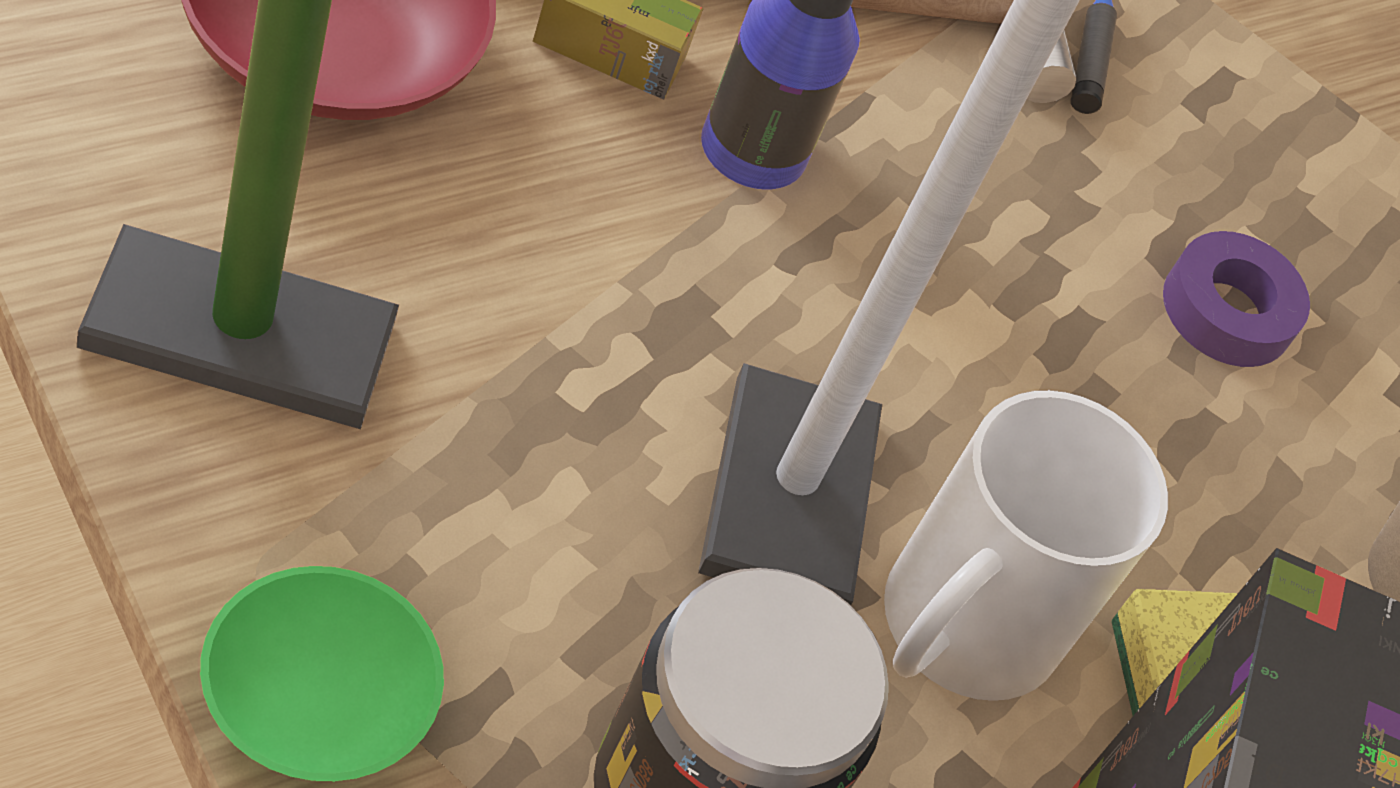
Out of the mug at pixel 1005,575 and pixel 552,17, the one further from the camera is pixel 552,17.
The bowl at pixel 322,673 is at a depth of 88.0 centimetres.
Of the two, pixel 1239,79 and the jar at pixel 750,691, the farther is pixel 1239,79.
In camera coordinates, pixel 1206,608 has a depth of 97.4 centimetres.
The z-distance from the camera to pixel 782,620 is 82.5 centimetres.
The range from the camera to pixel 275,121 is 84.0 centimetres.
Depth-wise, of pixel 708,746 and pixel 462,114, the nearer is pixel 708,746.
